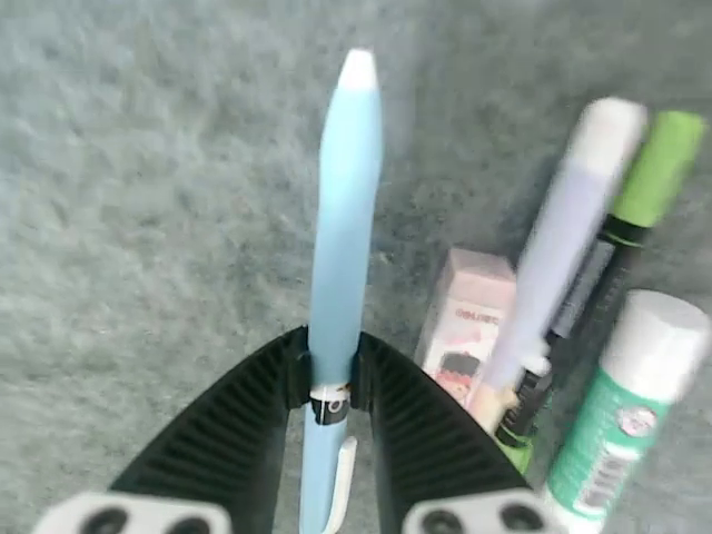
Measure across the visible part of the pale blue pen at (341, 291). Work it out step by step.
Real size ≈ 1.2 cm
Opposite edges: (310, 290), (363, 293)
Size in pixels = √((363 - 310)² + (293 - 290)²) = 53 px
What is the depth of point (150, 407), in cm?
16.5
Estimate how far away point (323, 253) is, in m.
0.110
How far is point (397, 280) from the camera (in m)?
0.141
